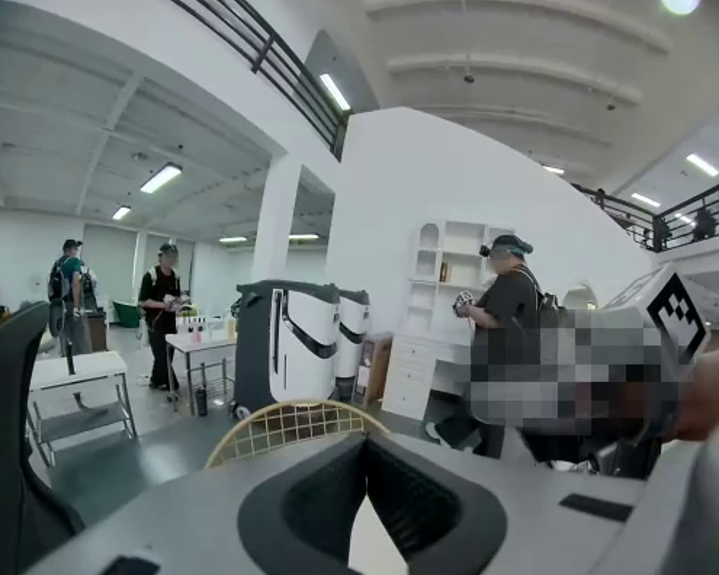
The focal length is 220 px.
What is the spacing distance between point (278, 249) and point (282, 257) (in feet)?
0.328

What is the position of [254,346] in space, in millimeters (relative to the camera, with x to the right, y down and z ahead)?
(-722, 388, 1389)

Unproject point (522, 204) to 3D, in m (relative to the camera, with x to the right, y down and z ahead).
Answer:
(1.752, -0.974, 2.066)

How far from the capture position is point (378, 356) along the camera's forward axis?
6.289ft

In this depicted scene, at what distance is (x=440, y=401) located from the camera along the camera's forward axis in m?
2.085

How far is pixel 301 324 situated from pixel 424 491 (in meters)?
1.384

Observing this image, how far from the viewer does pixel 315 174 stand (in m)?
2.475

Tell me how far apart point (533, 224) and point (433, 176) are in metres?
1.232

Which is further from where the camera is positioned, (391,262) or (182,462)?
(391,262)

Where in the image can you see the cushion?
(381, 556)

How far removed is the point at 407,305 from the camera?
231.3cm

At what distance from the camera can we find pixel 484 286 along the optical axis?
200.2cm

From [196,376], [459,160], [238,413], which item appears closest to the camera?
[238,413]

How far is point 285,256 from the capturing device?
2137 mm

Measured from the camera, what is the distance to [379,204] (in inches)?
104.63

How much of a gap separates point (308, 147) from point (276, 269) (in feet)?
4.654

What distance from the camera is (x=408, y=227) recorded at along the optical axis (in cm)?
248.5
